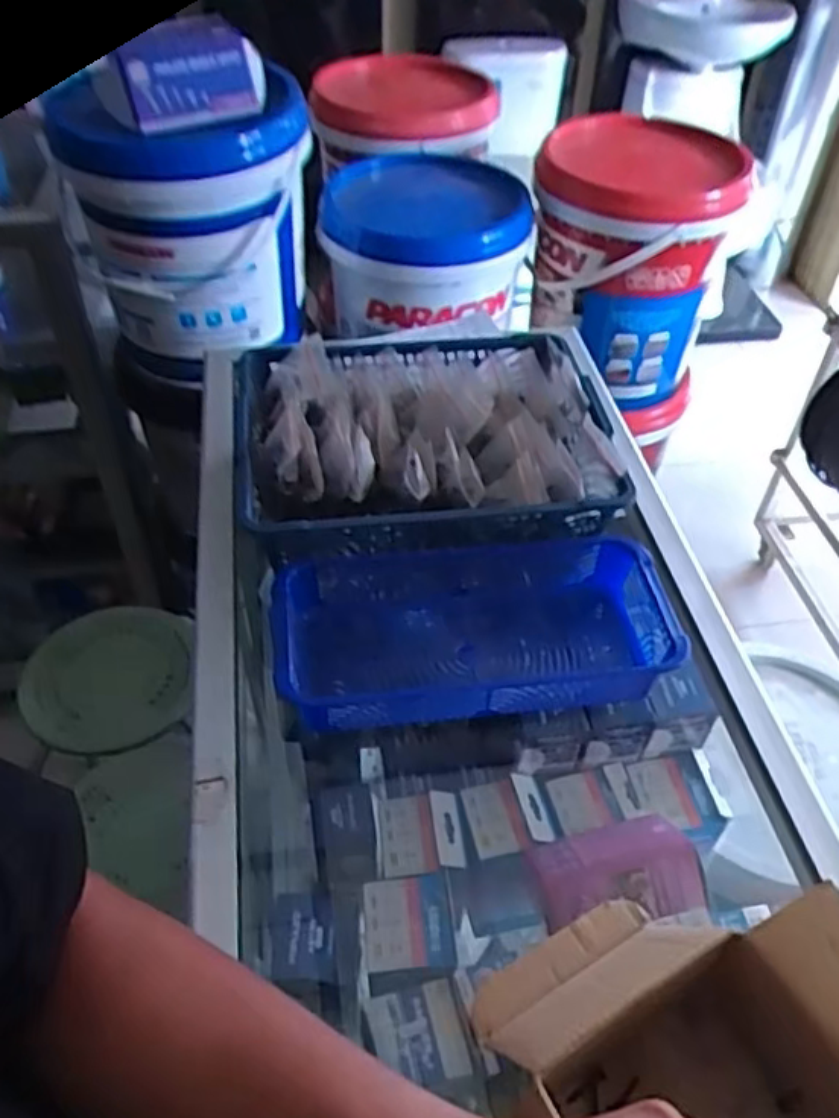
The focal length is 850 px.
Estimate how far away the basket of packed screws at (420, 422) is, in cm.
67.7
